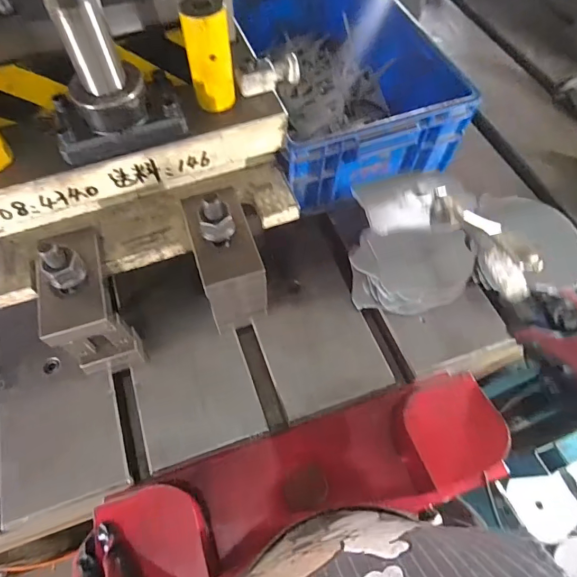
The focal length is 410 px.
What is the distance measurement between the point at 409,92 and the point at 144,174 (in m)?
0.551

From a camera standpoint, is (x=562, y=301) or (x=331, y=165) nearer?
(x=562, y=301)

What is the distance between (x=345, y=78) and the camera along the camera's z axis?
0.832 metres

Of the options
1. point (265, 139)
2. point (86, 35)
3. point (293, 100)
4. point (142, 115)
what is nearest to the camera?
point (86, 35)

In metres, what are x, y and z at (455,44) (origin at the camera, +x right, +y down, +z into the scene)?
(0.405, -0.602, 1.032)

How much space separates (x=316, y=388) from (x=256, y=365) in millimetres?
114

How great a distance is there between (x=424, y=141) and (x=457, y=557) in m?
0.615

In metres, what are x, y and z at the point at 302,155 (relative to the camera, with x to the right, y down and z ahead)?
(0.019, -0.202, 0.622)

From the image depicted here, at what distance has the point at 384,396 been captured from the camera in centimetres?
63.5

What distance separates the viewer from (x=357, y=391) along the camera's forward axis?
624 mm

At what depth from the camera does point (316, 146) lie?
61.3 centimetres

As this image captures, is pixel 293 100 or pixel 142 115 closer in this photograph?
pixel 142 115

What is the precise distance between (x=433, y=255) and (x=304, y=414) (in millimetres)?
301

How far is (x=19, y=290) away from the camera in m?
0.550

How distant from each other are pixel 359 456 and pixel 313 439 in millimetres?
69

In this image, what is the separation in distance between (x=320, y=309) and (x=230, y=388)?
7.44 inches

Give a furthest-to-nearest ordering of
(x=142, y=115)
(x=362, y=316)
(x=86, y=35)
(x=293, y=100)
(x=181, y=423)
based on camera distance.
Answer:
(x=293, y=100) → (x=362, y=316) → (x=181, y=423) → (x=142, y=115) → (x=86, y=35)

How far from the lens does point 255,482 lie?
599 mm

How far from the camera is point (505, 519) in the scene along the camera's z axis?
900 millimetres

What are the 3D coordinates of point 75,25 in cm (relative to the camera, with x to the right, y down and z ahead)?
(-21.0, -25.9, 38.1)

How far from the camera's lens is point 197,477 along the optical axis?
0.580m

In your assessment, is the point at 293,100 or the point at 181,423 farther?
the point at 293,100

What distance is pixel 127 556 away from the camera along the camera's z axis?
1.541 feet
